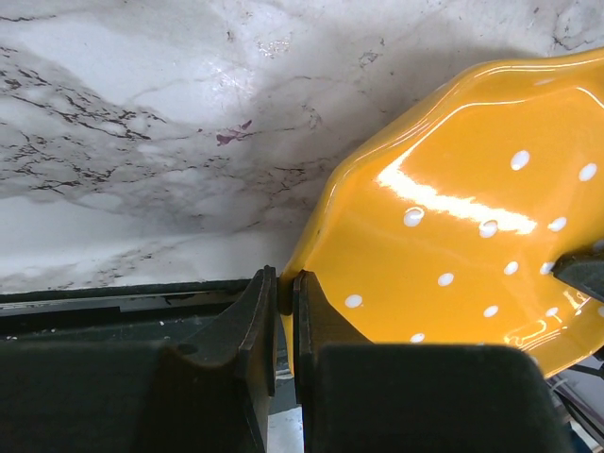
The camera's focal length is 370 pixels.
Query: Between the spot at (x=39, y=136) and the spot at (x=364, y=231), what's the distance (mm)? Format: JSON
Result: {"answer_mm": 120}
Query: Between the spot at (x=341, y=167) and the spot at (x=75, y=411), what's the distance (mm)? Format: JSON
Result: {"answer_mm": 113}
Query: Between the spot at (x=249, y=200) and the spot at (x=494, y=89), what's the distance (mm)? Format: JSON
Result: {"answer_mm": 105}
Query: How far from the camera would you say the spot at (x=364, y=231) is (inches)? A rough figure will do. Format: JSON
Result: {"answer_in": 6}
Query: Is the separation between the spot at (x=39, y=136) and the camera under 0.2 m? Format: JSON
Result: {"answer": true}
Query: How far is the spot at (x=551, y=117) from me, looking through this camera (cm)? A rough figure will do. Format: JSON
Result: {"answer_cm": 15}
